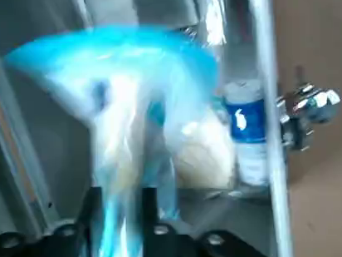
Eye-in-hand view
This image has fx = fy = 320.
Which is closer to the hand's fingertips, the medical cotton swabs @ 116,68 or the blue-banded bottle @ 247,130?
the medical cotton swabs
